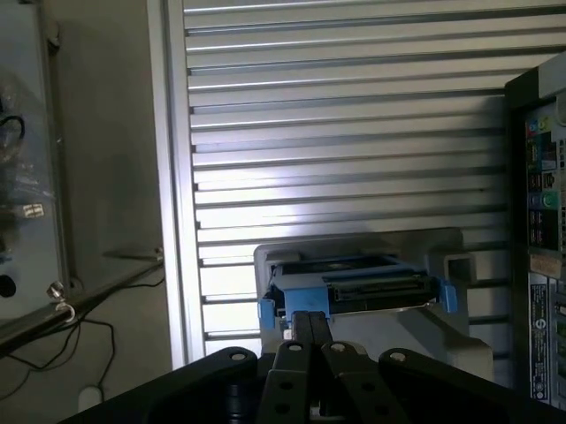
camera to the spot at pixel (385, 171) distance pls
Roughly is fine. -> 36 centimetres
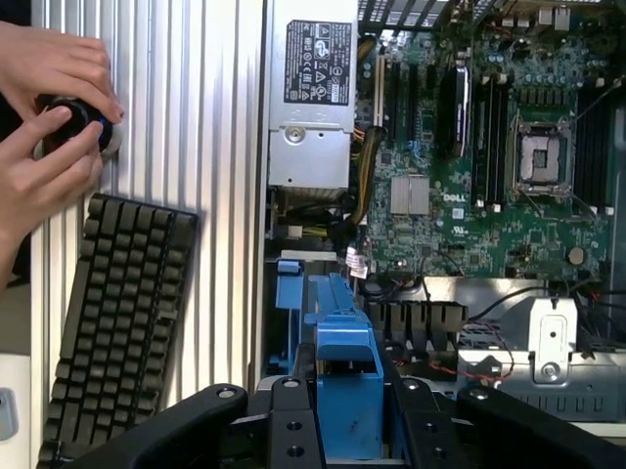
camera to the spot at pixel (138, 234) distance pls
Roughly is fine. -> 43 centimetres
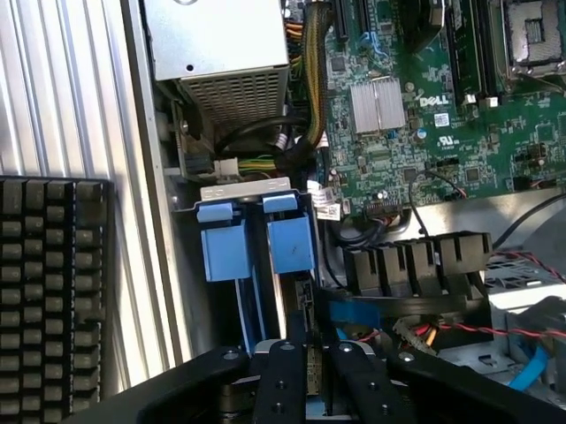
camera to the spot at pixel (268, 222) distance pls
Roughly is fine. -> 18 centimetres
